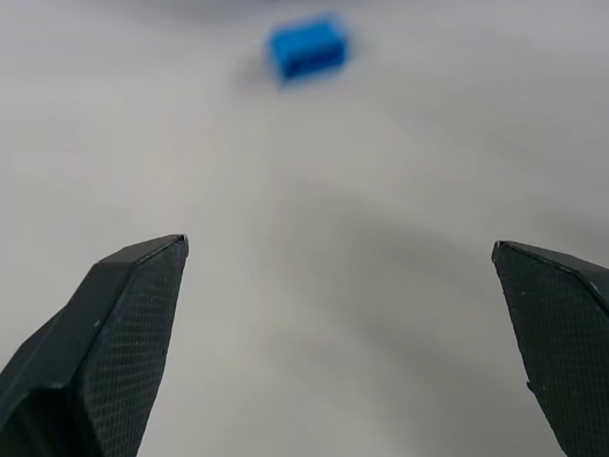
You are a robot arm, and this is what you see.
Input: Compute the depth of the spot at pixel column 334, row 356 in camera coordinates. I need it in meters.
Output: Maybe 0.122 meters.
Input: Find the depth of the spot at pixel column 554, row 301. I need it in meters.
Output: The spot at pixel column 554, row 301 sits about 0.078 meters away.
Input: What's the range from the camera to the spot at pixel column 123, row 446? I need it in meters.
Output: 0.068 meters or so.
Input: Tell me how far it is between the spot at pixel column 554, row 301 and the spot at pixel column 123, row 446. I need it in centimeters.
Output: 7.4 centimeters or so.
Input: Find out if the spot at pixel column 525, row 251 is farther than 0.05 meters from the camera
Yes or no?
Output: Yes
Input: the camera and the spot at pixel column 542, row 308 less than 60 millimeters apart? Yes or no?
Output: No
